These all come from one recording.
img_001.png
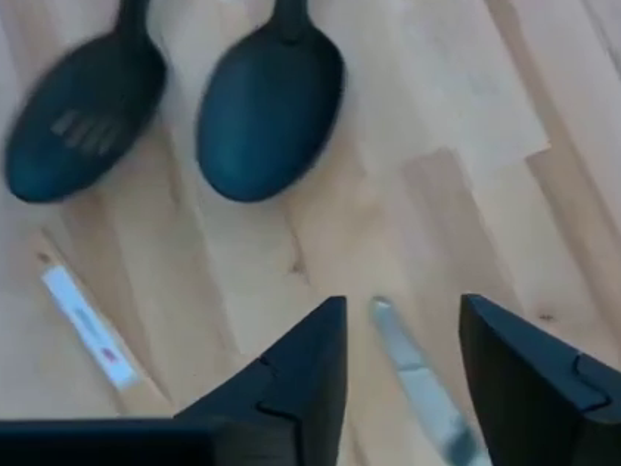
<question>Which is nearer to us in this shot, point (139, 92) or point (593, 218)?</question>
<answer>point (593, 218)</answer>
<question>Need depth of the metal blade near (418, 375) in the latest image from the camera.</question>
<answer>~21.9 cm</answer>
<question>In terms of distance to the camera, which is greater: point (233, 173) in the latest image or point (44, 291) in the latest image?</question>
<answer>point (44, 291) in the latest image</answer>
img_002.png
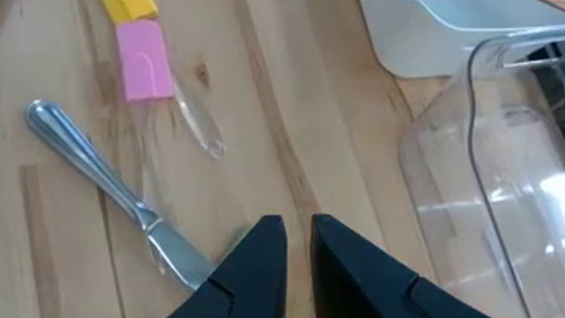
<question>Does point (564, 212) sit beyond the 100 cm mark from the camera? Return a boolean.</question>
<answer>false</answer>
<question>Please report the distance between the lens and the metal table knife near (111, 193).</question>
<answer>~30.8 cm</answer>
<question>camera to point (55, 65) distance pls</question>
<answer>~33.0 cm</answer>
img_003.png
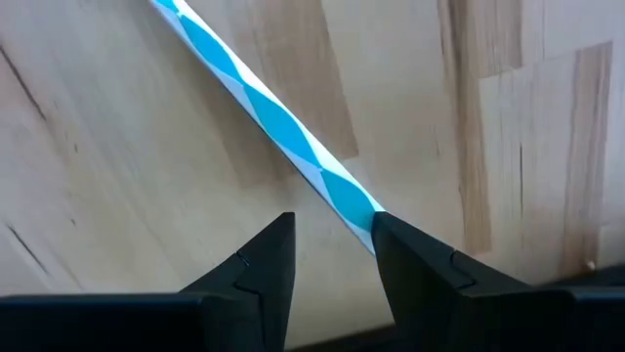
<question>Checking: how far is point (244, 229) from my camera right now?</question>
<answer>~11.9 cm</answer>
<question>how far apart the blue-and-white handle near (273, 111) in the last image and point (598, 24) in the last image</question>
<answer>~10.3 cm</answer>
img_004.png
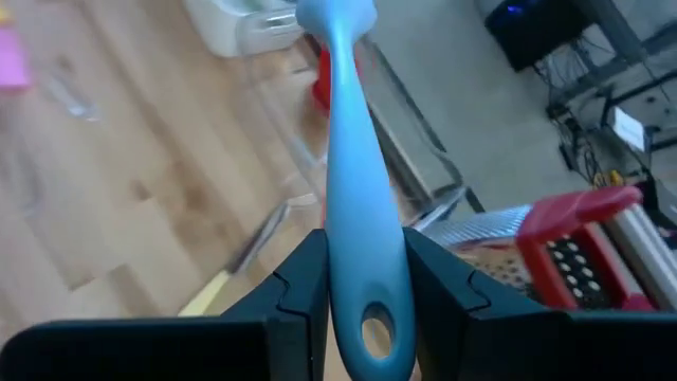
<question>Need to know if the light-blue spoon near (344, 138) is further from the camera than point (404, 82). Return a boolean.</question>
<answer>false</answer>
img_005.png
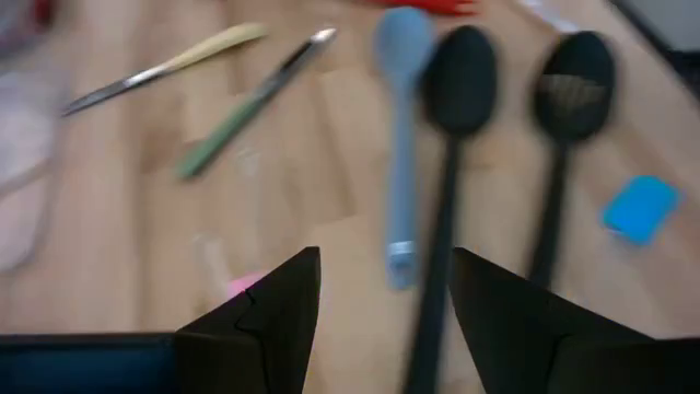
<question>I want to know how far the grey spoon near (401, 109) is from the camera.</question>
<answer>~30.9 cm</answer>
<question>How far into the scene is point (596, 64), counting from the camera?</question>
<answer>~30.4 cm</answer>
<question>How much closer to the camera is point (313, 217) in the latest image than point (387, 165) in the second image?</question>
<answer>9.1 cm</answer>
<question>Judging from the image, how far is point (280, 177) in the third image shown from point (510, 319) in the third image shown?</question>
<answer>~7.9 cm</answer>
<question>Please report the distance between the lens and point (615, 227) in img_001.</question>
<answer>~20.7 cm</answer>
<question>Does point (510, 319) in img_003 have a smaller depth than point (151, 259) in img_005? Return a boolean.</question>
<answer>true</answer>
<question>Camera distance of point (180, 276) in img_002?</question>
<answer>~30.3 cm</answer>
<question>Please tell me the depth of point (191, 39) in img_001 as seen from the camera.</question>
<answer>~27.0 cm</answer>
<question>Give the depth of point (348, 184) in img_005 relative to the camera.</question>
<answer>~29.1 cm</answer>
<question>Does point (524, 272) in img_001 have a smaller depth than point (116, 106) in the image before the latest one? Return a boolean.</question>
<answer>true</answer>
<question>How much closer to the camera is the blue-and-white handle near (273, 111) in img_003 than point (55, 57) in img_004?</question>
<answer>23.3 cm</answer>
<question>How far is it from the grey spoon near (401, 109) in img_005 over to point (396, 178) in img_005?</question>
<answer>~6.8 cm</answer>
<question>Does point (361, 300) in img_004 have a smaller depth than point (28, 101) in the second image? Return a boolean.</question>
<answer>true</answer>
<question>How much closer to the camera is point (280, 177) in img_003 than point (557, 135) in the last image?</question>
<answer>17.7 cm</answer>
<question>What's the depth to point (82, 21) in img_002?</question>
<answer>~34.5 cm</answer>
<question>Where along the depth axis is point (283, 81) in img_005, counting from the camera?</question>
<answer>~34.4 cm</answer>
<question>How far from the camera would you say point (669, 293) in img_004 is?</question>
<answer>~21.7 cm</answer>
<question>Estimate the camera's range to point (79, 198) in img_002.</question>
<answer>~30.7 cm</answer>
